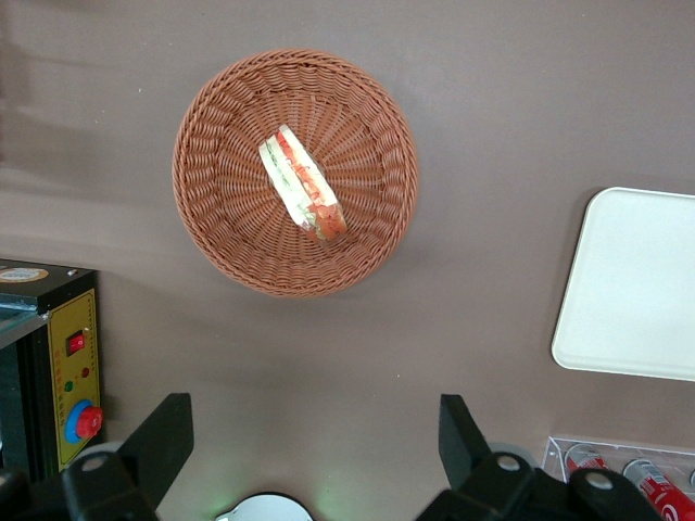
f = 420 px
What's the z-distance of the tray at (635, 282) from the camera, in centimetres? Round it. It's roughly 59 centimetres from the lens.
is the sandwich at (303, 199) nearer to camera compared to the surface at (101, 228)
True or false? true
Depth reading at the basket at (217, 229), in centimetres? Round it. It's about 55 centimetres away.
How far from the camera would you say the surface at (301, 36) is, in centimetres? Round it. Roughly 51 centimetres.
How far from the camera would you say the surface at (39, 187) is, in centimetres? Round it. Maybe 56 centimetres.
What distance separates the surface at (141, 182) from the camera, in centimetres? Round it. Estimated at 56 centimetres.
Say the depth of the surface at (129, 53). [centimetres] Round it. Looks like 52 centimetres.
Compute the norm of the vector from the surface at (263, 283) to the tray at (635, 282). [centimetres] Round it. Approximately 51 centimetres.
